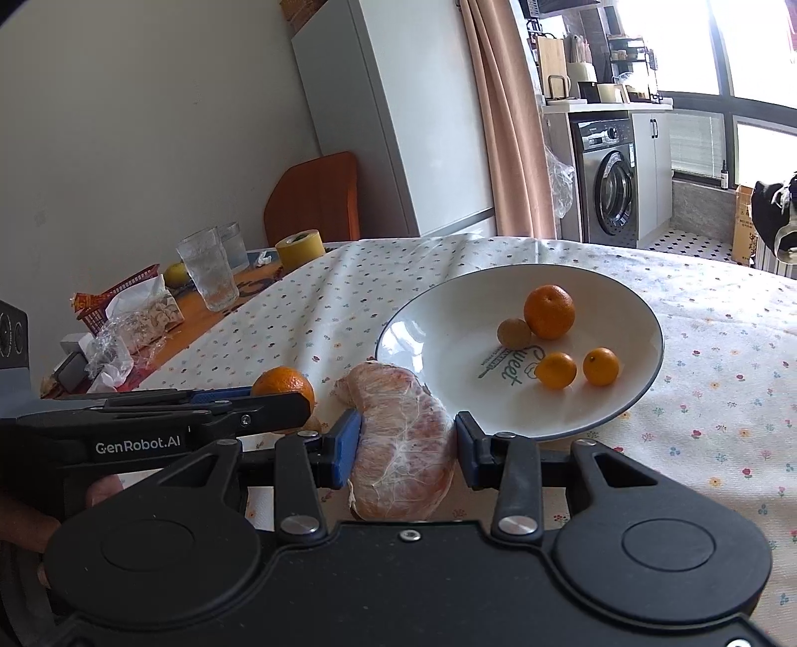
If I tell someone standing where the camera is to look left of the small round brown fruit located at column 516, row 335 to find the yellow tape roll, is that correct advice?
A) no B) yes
B
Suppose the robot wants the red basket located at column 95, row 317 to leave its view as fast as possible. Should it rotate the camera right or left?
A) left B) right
B
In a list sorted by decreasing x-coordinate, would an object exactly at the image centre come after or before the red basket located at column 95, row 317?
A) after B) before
B
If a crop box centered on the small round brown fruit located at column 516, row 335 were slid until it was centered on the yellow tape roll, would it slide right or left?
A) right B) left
B
